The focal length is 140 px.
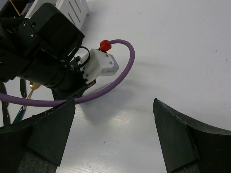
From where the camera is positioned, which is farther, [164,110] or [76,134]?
[76,134]

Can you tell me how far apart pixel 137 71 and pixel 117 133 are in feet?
0.584

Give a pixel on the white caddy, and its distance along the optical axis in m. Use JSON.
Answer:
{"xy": [74, 9], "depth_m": 0.446}

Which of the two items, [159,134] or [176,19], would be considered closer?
[159,134]

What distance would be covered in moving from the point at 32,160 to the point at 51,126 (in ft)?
0.081

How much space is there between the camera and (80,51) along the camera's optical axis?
477 mm

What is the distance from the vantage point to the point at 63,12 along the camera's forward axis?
0.400 m

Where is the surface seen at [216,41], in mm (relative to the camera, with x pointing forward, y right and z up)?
(397, 280, 125)

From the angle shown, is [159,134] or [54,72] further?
[54,72]

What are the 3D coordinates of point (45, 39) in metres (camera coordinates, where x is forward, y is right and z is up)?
(0.197, -0.102, 0.065)

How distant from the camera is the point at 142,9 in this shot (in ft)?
1.660

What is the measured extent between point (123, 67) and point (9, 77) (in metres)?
0.288

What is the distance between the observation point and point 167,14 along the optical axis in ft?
1.556

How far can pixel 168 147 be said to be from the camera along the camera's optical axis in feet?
0.333

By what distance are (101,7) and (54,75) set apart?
1.397ft

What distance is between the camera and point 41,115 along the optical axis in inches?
3.91

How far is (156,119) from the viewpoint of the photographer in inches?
5.31

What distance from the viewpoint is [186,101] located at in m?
0.346
